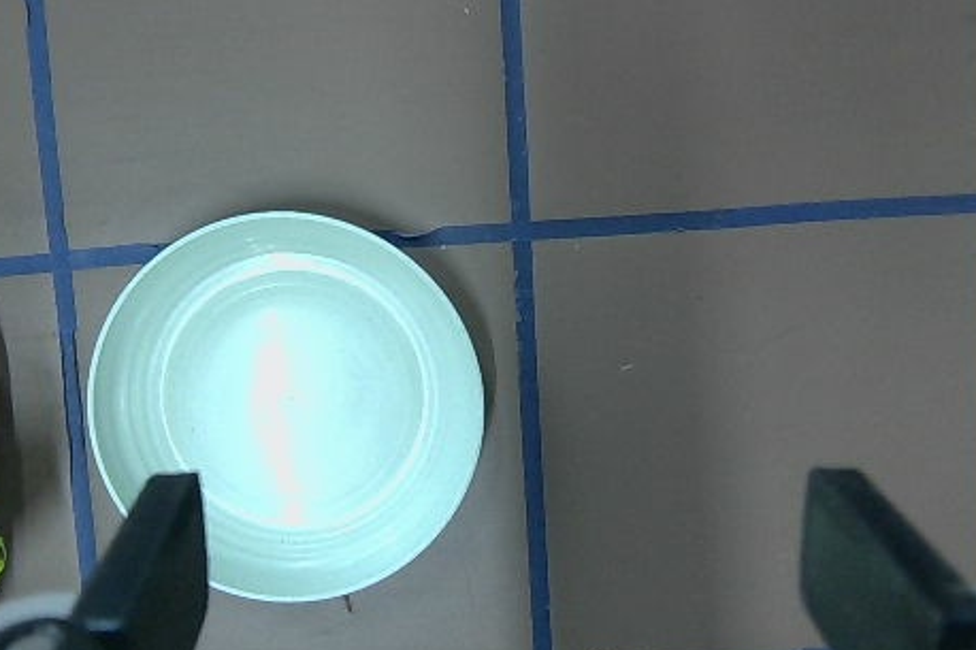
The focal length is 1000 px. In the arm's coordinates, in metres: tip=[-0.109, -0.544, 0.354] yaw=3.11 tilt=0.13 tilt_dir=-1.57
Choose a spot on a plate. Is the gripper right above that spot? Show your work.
Plate: pixel (286, 405)
Going straight down, the gripper lands at: (473, 276)
Gap right in the image ≈ -0.098 m
Gap up in the image ≈ -0.066 m
Image right, in the arm's axes = (cos(yaw), sin(yaw)) = (cos(3.11), sin(3.11)) = (-1.000, 0.032)
Image up, in the arm's axes = (-sin(yaw), cos(yaw)) = (-0.032, -1.000)
Move = gap right × image right + gap up × image up = -0.098 × (-1.000, 0.032) + (-0.066) × (-0.032, -1.000) = (0.100, 0.063) m
Target = tip + move = (-0.109, -0.544) + (0.100, 0.063) = (-0.009, -0.481) m
Length of the move = √(0.100² + 0.063²) = 0.118 m
Lined up (within 0.02 m)? 0.118 ≥ 0.02, so no
